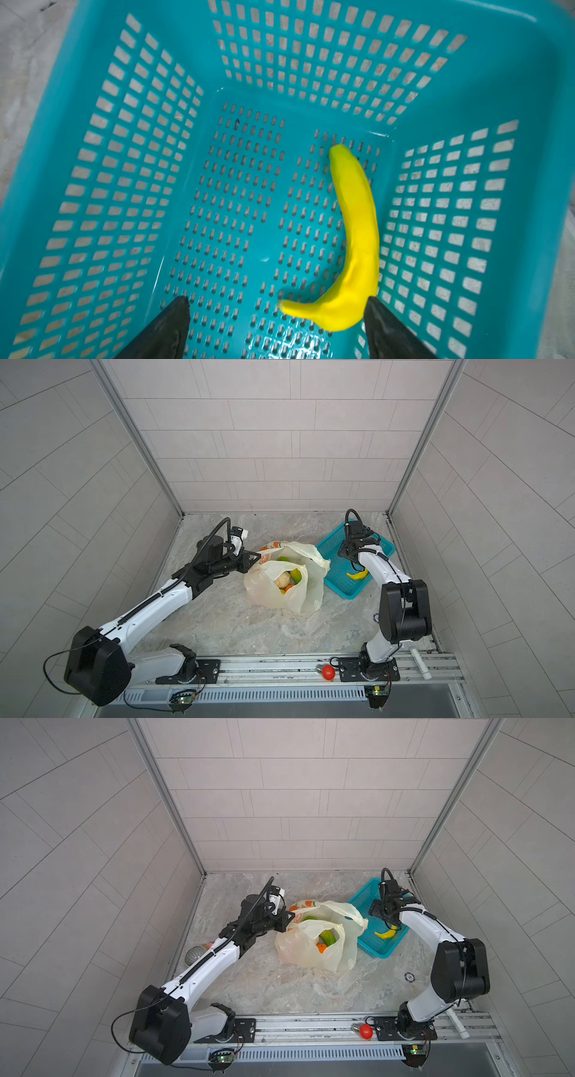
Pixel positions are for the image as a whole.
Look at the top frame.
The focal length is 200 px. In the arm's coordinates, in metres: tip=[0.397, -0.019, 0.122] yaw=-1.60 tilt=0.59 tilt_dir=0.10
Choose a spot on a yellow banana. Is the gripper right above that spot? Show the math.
Yellow banana: at (354, 237)
Spot straight below the gripper: (285, 259)
Error right in the picture ≈ 0.058 m
Error up in the picture ≈ 0.024 m
Picture right, in the arm's axes = (cos(yaw), sin(yaw)) = (cos(-1.60), sin(-1.60)) = (-0.029, -1.000)
Picture up, in the arm's axes = (-sin(yaw), cos(yaw)) = (1.000, -0.029)
Move = error right × picture right + error up × picture up = 0.058 × (-0.029, -1.000) + 0.024 × (1.000, -0.029) = (0.022, -0.059) m
New position = tip + move = (0.397, -0.019) + (0.022, -0.059) = (0.419, -0.078) m
Distance to move = √(0.022² + (-0.059)²) = 0.063 m
Lined up (within 0.02 m)? 0.063 ≥ 0.02, so no
